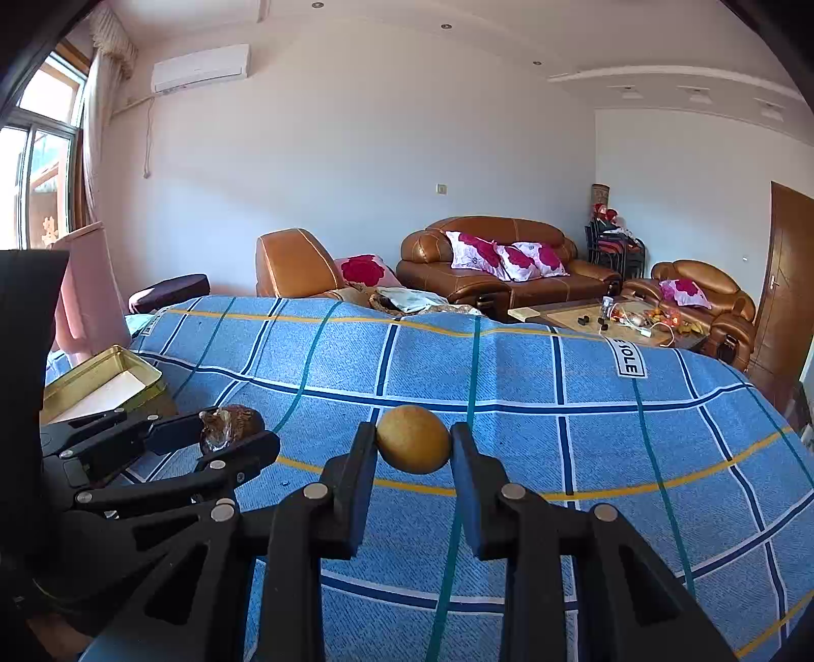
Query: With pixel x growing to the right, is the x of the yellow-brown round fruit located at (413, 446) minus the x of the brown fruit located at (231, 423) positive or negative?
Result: positive
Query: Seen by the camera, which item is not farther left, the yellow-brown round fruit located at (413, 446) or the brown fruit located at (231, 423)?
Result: the yellow-brown round fruit
